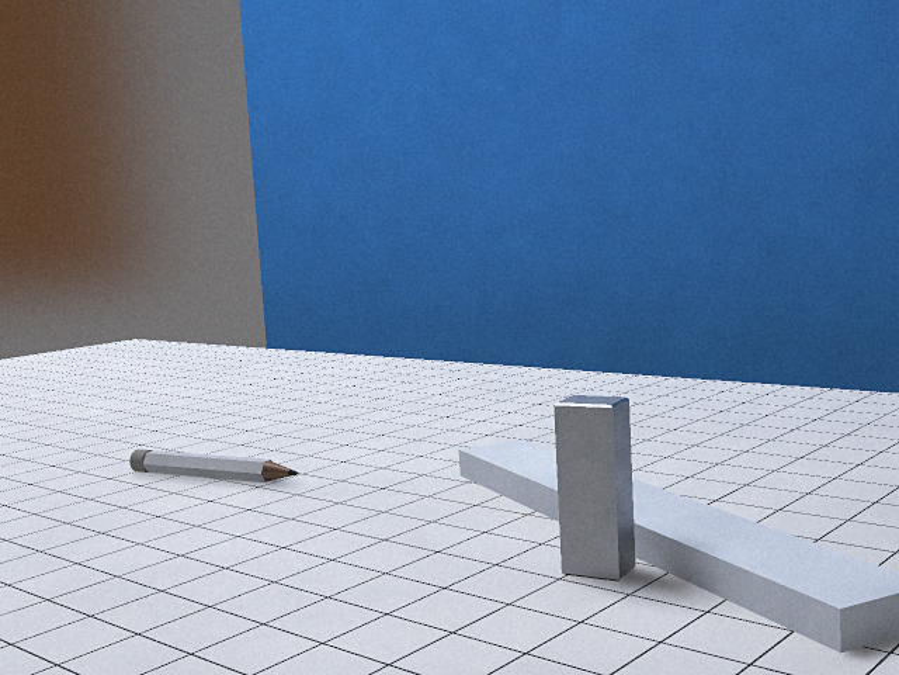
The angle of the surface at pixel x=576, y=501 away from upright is 0°.
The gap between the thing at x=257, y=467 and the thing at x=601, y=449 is 166 mm.
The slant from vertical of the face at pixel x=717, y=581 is 0°.
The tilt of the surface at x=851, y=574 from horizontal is 0°.
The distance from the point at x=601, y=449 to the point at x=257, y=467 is 205 mm.
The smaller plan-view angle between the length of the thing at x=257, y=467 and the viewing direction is 61°.
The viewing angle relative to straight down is 83°.
